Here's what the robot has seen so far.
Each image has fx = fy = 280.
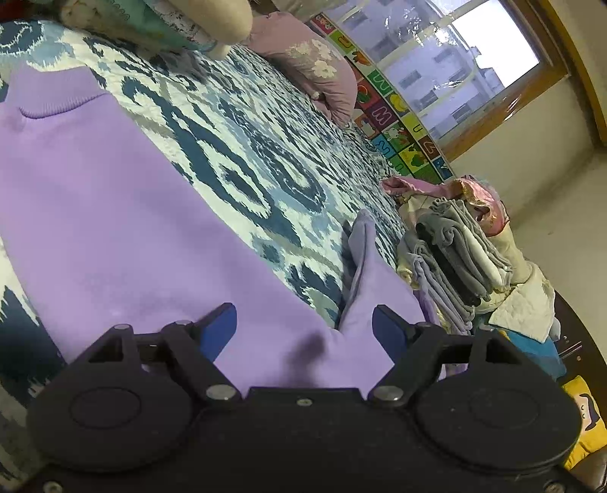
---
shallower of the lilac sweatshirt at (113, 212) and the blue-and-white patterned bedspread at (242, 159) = lilac sweatshirt
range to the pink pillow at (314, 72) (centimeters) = 98.5
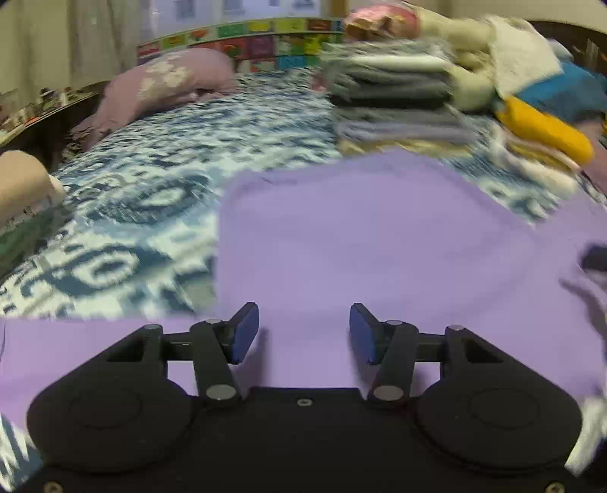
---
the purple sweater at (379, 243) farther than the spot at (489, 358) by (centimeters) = 17.6
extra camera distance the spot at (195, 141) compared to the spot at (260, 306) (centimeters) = 37.4
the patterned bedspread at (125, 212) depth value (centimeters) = 33.2
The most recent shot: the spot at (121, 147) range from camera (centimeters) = 63.3
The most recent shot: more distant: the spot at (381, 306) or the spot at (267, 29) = spot at (267, 29)
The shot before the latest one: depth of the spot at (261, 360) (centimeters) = 14.6
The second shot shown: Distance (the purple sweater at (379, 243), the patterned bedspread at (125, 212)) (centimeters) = 32.7
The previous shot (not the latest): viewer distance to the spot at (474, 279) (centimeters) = 52.3
